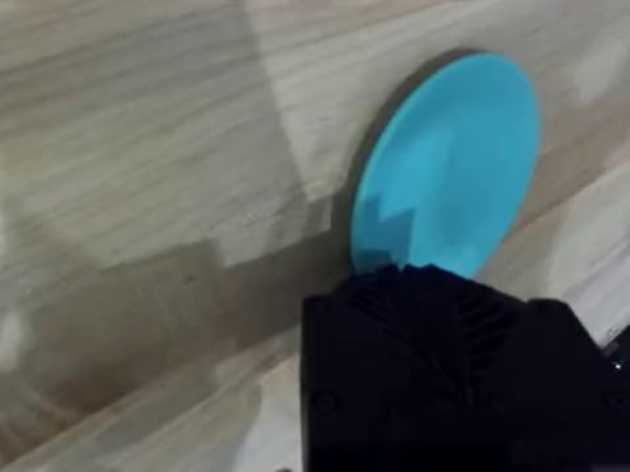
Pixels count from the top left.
Prompt: From this vantage point, how far off is pixel (x=49, y=71)?
Response: 109 mm

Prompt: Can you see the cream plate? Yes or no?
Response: No

Prompt: please estimate depth for the plate
Response: 211 mm

